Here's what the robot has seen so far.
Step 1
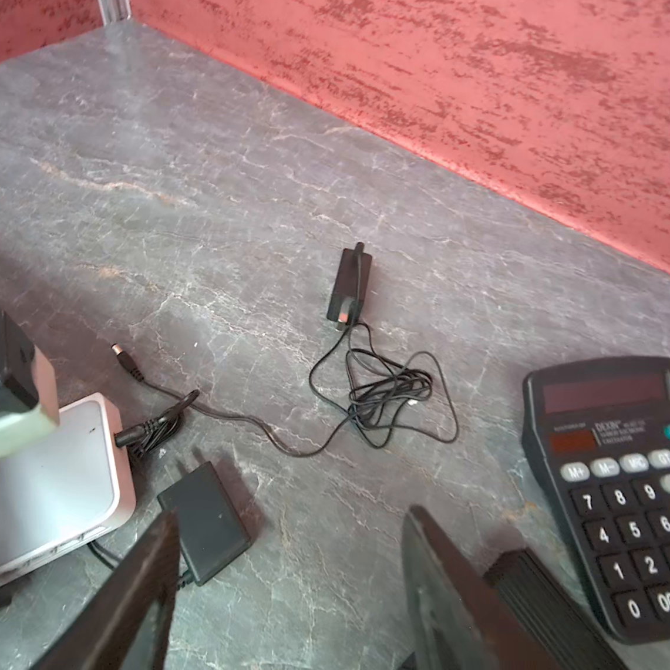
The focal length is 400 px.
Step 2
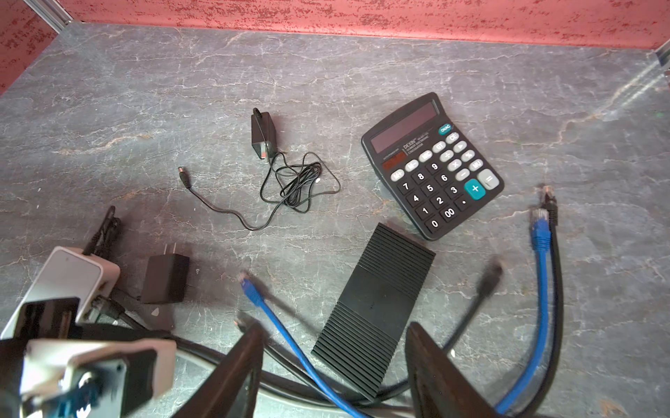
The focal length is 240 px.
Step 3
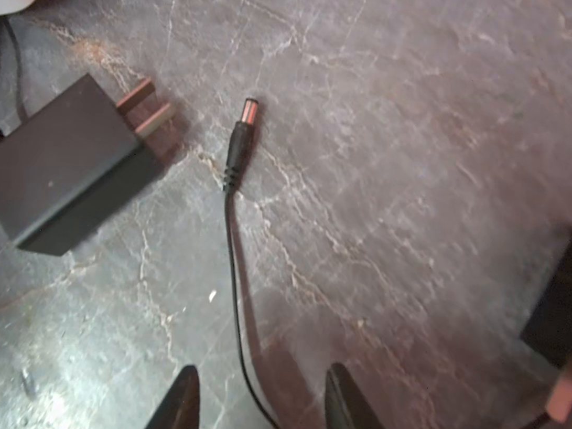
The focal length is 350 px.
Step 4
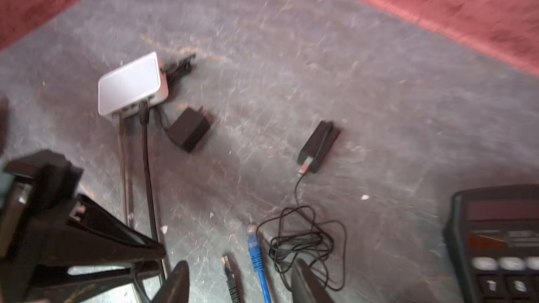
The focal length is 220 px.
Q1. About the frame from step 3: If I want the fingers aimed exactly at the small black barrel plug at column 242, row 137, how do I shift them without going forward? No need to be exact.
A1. Roughly 0 centimeters left and 4 centimeters up.

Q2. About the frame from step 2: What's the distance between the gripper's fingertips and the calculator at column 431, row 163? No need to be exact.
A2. 25 centimeters.

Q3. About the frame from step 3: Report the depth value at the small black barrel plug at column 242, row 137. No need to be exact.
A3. Close to 14 centimeters.

